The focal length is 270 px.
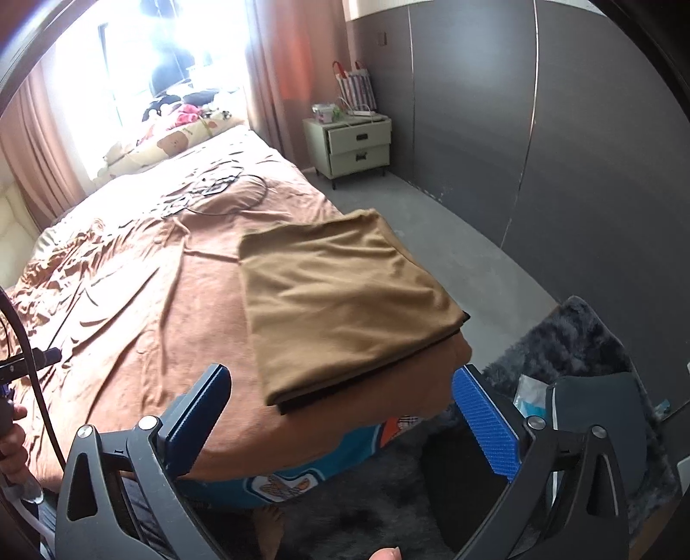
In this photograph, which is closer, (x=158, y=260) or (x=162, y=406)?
(x=162, y=406)

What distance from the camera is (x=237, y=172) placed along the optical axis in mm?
762

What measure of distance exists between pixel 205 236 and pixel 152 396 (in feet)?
1.28

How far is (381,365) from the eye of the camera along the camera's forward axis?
1.056 feet

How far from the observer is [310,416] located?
0.994ft

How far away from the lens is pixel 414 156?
152.8 centimetres

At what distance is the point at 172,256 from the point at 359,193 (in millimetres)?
1374

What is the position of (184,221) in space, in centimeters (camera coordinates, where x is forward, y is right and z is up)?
(61.6, -42.3, 18.7)

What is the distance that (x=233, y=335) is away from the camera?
1.285ft

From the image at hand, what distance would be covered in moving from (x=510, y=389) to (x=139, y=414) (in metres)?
0.98

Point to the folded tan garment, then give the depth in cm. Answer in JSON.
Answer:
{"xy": [345, 310], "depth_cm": 36.8}

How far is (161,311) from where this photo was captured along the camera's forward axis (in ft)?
1.41

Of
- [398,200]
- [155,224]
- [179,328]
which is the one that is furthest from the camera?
[398,200]

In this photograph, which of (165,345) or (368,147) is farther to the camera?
(368,147)

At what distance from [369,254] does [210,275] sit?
12.02 inches

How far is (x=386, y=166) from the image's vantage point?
1836 millimetres

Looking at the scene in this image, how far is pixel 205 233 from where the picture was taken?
58.3 centimetres

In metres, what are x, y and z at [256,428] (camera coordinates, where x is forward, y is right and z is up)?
(0.295, -0.108, -0.170)
